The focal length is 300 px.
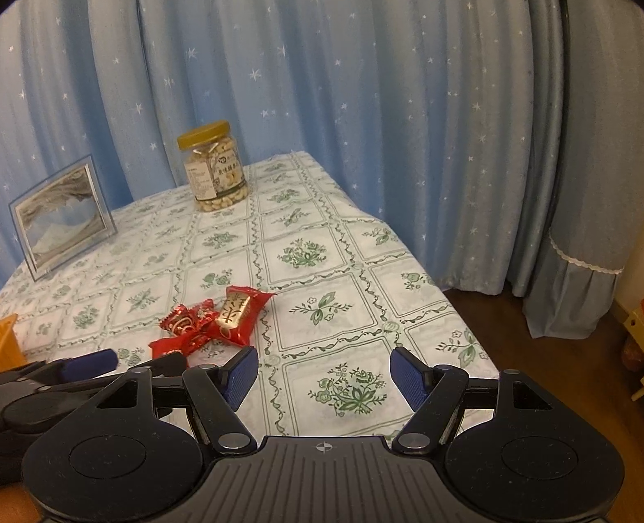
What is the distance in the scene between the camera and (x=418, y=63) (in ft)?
2.07

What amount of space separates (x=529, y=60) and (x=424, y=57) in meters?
0.42

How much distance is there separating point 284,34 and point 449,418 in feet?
2.50

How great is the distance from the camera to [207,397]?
72 millimetres

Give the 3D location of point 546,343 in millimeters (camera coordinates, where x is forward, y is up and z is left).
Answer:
(985, -325, -928)

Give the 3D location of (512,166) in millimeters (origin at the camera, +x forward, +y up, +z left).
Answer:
(895, 345, -668)

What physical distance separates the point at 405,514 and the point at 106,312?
1.321 ft

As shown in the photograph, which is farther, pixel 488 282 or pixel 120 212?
pixel 488 282

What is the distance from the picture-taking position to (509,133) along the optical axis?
83.9 centimetres

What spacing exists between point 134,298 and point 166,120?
1.641ft

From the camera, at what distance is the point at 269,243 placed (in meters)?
0.37

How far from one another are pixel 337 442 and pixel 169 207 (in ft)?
2.04

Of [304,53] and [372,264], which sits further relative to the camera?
[304,53]

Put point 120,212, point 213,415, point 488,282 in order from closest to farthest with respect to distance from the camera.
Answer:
point 213,415
point 120,212
point 488,282

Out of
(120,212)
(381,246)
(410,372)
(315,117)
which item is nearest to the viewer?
(410,372)

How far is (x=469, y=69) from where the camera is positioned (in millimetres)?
757

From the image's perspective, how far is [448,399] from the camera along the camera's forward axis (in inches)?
2.76

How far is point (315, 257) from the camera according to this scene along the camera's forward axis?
13.31 inches

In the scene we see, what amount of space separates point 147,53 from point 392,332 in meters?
0.77

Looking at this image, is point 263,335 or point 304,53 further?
point 304,53

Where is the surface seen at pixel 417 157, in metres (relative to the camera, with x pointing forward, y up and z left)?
(0.783, 0.290, -0.262)

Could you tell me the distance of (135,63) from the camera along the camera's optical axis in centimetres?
50.1

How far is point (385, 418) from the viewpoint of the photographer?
0.18 meters
